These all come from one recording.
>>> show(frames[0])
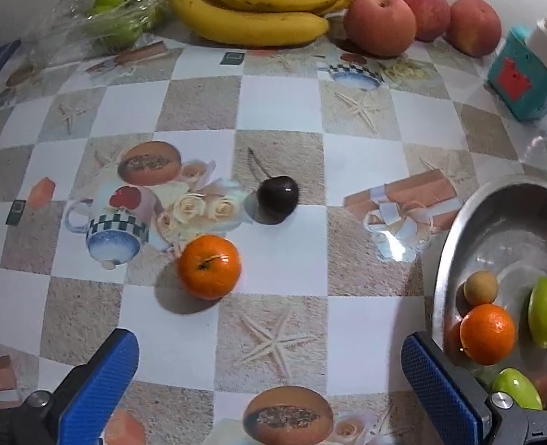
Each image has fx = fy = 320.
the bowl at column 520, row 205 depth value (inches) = 7.9
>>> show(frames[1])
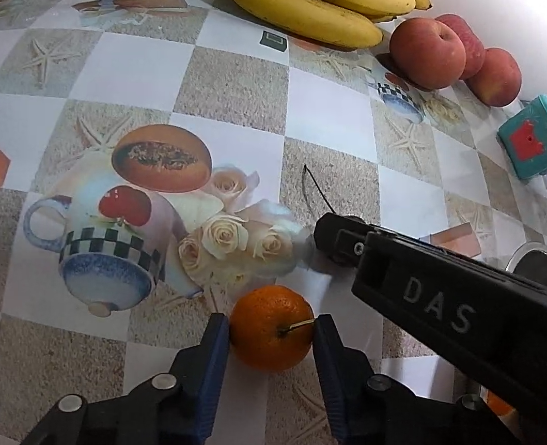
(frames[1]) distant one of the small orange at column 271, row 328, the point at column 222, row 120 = point at column 222, row 120
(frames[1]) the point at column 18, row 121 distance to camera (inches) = 5.2
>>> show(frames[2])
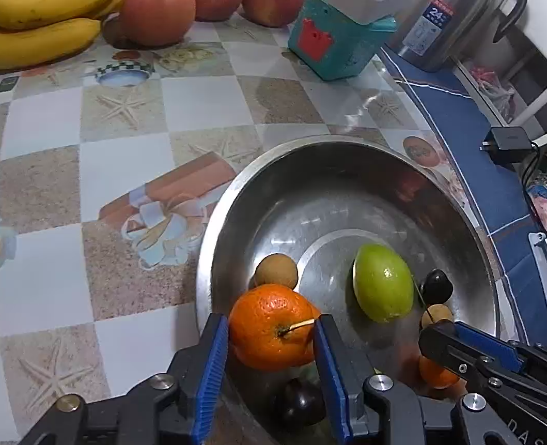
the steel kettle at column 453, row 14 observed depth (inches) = 12.9
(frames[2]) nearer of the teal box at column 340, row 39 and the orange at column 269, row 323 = orange
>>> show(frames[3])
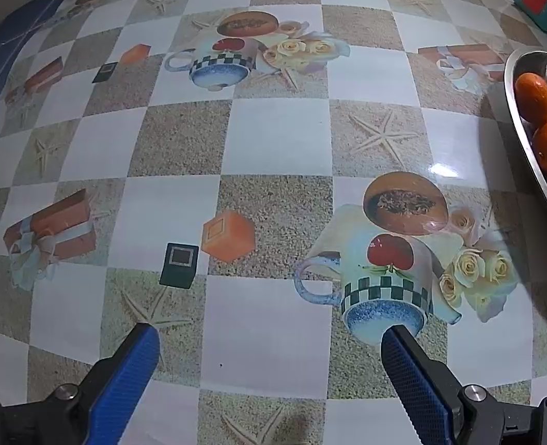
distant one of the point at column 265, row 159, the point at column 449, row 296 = point at column 265, row 159
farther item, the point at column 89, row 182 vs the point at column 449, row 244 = point at column 89, row 182
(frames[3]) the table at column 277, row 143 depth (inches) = 7.7
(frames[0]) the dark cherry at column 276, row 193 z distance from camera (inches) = 7.8
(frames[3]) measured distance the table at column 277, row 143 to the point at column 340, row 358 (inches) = 5.2
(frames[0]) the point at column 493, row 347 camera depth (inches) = 5.7
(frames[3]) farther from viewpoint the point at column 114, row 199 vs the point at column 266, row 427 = point at column 114, row 199
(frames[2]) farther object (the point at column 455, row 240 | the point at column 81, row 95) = point at column 455, row 240
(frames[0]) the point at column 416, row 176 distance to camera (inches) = 8.9
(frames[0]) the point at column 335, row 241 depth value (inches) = 8.1
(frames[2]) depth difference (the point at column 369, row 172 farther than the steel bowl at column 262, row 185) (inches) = 1.9
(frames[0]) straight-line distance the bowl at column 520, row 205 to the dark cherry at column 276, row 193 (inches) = 7.9
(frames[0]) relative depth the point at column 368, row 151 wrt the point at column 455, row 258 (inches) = 2.4
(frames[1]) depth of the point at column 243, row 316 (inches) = 4.6
